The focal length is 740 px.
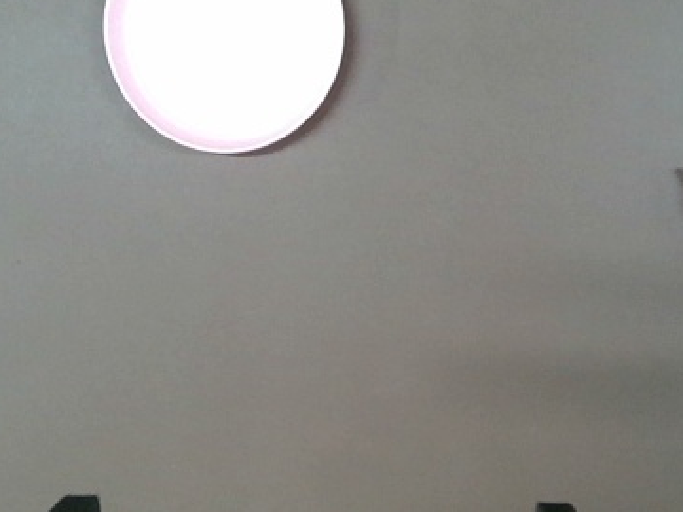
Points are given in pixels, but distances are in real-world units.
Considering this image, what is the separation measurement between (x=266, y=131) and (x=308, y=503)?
338 millimetres

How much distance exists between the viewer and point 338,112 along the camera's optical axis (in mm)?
629

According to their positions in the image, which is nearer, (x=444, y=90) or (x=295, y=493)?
(x=444, y=90)

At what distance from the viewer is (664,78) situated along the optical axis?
1.988ft

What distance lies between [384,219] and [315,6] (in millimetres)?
185

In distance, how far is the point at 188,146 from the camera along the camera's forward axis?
643mm

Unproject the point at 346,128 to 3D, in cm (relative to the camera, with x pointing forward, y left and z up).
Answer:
(63.0, -0.4, 10.9)

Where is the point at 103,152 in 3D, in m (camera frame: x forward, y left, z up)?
(0.649, 0.207, 0.090)

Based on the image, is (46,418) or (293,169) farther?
(46,418)

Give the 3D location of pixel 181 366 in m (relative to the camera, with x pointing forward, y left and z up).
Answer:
(0.668, 0.144, -0.101)

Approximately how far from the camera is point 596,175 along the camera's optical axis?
2.032ft

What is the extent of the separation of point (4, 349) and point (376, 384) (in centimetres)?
34.1

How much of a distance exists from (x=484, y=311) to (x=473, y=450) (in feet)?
0.418

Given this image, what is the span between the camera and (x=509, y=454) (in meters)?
0.654

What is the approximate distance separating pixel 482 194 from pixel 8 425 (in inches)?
19.01

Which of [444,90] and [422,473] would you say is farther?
[422,473]

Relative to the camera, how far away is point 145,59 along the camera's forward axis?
2.061ft

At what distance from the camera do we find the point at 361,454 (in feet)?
2.180

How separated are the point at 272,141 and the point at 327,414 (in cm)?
24.7

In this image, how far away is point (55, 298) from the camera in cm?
66.9

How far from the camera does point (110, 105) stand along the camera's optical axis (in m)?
0.643
